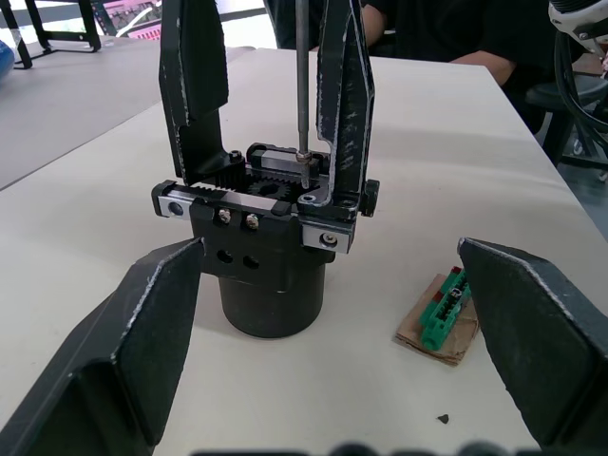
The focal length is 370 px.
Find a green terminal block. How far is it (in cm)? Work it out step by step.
Position in the image: (438, 318)
Edge pixels: (431, 301), (457, 316)
Size in pixels = √((457 − 431)² + (316 − 301)²) = 30 px
Real size ≈ 1.3 cm
Depth = focal length × real size / size in pixels = 370 × 1.3 / 30 = 16.0 cm
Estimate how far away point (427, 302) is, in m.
0.177
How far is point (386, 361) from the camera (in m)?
0.154
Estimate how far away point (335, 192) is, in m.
0.126
